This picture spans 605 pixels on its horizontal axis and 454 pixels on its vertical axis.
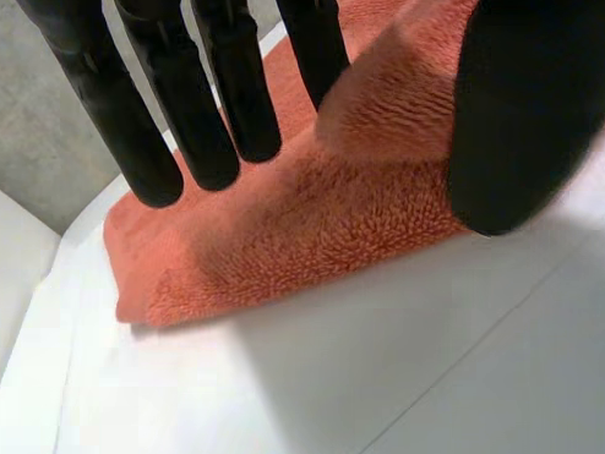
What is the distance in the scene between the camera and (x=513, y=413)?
0.116 meters

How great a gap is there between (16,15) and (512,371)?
1.936ft

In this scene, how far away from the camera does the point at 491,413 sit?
11.9 centimetres

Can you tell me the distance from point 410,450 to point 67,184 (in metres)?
0.569

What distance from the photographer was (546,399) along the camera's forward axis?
11.3 cm

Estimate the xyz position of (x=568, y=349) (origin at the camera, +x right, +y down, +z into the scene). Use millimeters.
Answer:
(64, 30, 117)

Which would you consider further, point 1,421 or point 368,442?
point 1,421

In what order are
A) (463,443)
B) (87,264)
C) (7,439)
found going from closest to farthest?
(463,443), (7,439), (87,264)

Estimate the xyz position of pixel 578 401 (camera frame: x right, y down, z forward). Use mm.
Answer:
(62, 39, 109)

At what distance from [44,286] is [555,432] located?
1.450ft

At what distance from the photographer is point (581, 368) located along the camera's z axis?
112mm

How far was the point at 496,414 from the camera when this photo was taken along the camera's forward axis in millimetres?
118

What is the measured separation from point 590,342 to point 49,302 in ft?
1.307

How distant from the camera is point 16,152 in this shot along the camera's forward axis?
554 millimetres

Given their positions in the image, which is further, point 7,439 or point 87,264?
point 87,264

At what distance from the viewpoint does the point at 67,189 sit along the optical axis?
58.7 centimetres

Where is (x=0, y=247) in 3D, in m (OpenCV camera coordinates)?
(-0.293, 0.020, 0.460)

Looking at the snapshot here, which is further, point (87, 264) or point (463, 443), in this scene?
point (87, 264)

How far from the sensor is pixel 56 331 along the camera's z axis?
0.344m

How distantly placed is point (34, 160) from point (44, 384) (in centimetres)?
35.9

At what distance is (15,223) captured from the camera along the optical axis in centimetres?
51.8

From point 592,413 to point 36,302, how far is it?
0.436 m

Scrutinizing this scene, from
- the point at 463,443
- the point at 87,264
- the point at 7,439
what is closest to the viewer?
the point at 463,443
